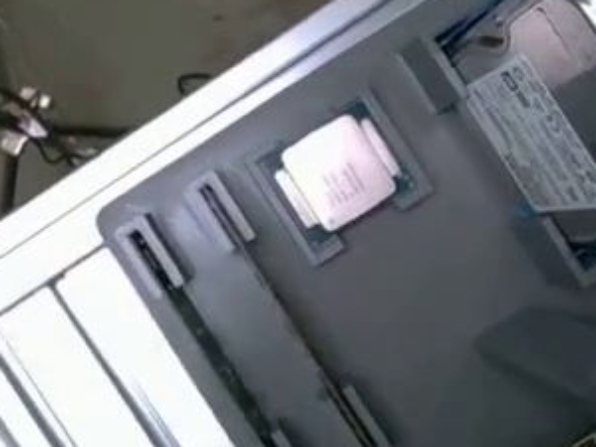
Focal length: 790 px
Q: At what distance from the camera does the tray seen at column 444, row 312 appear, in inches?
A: I'd say 14.4in.
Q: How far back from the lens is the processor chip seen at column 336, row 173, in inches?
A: Around 13.7in.
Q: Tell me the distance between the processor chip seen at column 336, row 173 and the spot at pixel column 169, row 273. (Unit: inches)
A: Estimated: 3.4in.
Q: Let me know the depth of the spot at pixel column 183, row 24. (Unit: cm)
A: Around 121.6cm.
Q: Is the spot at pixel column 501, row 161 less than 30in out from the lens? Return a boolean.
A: true
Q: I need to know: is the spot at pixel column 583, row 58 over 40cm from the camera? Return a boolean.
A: false
